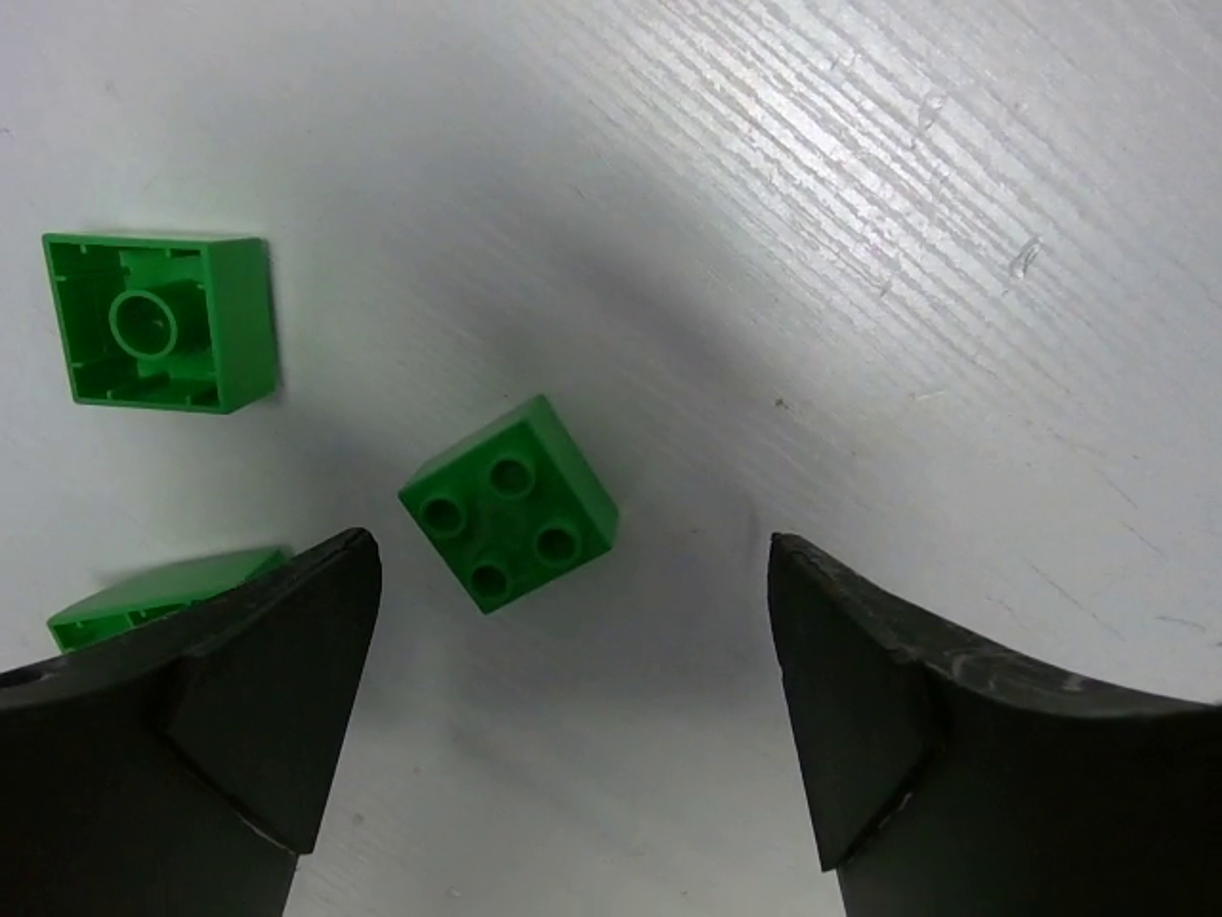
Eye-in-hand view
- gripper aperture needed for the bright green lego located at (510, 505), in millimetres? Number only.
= 34
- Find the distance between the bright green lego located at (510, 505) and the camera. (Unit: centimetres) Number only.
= 14.4
